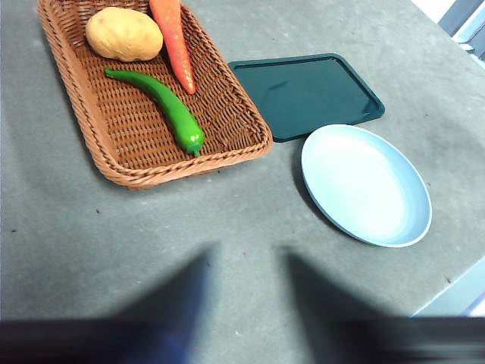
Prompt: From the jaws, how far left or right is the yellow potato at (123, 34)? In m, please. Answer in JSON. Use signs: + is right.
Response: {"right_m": -0.151}

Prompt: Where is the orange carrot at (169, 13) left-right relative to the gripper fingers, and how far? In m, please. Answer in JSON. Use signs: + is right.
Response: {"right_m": -0.103}

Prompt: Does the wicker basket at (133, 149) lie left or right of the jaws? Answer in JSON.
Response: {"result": "left"}

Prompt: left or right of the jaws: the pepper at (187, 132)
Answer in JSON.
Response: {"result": "left"}

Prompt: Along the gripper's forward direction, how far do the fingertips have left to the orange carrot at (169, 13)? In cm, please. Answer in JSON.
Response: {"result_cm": 38.8}

